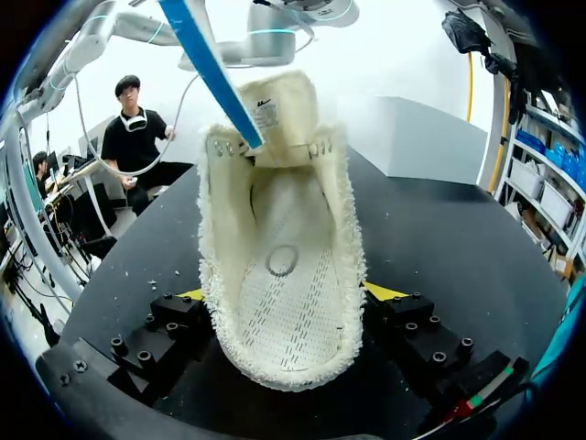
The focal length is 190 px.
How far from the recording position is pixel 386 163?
11.89 inches

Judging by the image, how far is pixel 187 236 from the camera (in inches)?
6.79

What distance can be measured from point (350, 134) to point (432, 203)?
0.32 metres

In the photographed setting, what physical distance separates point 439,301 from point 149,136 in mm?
1490

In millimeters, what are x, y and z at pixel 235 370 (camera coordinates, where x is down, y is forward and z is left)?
(84, 79, 32)

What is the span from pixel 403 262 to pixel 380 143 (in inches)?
10.01

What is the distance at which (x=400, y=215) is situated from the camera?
0.20m

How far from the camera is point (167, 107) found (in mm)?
1193

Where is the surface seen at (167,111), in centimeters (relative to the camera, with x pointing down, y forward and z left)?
(-91.4, 121.1, 109.3)

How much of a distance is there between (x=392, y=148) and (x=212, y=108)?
4.879 feet

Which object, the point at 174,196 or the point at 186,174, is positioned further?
the point at 186,174

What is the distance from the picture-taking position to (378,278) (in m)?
0.13

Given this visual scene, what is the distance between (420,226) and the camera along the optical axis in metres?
0.18

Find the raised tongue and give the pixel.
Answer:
[275,110]

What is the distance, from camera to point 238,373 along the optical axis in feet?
0.25

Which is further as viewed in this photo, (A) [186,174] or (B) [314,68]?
(B) [314,68]

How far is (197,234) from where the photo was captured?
177 mm

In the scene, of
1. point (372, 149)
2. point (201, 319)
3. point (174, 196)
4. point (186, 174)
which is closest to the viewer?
point (201, 319)
